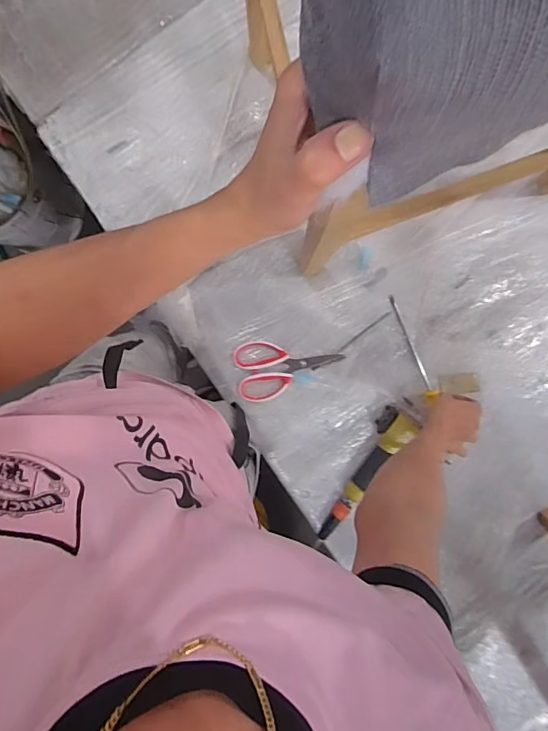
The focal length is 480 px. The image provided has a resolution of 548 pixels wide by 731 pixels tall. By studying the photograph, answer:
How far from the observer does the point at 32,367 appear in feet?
1.067

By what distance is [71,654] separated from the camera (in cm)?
17.5

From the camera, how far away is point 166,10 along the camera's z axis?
0.802 m

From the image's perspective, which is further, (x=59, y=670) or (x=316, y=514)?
(x=316, y=514)

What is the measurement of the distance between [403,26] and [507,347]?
76.7cm

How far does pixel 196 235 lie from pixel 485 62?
0.618 ft

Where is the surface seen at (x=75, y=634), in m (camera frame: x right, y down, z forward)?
(-0.075, 0.102, 0.181)

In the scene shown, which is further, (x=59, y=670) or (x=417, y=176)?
(x=417, y=176)

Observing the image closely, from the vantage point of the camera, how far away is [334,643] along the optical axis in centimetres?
25.7

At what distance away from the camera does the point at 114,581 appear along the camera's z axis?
0.211 metres

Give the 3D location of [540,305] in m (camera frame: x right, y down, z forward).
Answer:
(0.460, -0.103, 0.826)

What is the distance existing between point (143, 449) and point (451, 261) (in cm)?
65.0

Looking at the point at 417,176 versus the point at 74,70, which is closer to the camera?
the point at 417,176

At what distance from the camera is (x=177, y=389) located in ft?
2.007

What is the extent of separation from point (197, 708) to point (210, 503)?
15.4cm

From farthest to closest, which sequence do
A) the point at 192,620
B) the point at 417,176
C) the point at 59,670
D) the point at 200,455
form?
the point at 200,455
the point at 417,176
the point at 192,620
the point at 59,670

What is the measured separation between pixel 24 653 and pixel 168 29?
924mm

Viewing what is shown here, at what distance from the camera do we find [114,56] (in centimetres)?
81.0

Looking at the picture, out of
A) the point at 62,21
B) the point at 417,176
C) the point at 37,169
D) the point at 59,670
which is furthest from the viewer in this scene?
the point at 37,169

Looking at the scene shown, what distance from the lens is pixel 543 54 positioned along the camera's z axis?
0.561ft

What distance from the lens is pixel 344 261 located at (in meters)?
0.822

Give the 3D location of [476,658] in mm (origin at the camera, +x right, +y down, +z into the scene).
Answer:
(370, 536, 873)

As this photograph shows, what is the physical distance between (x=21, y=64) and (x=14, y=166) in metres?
0.454
